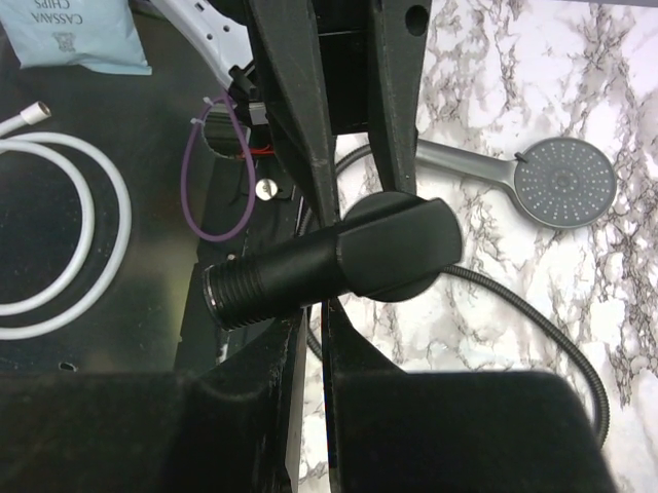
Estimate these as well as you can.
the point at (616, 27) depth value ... 561 millimeters.
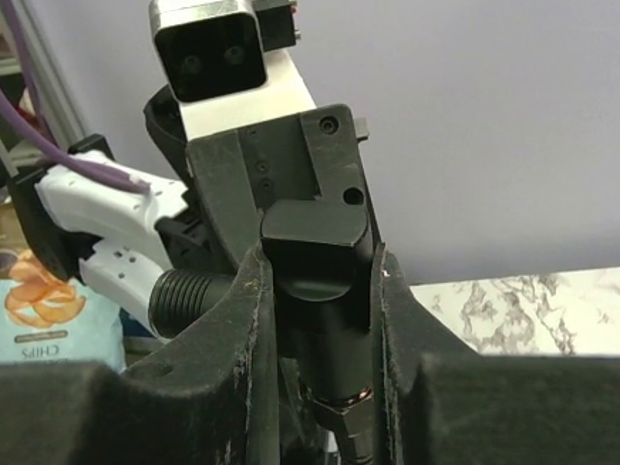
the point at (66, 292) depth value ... 701 millimeters.
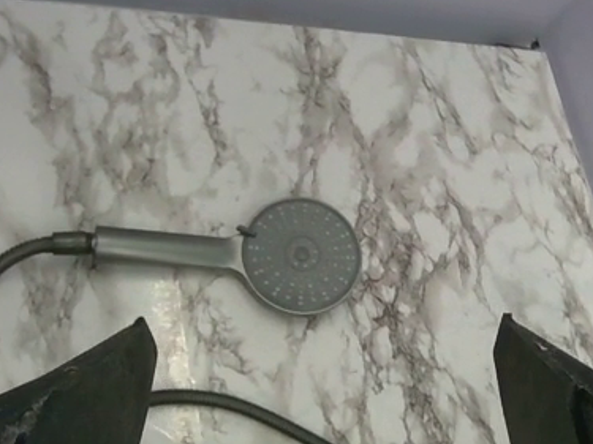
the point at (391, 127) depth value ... 724 millimeters.
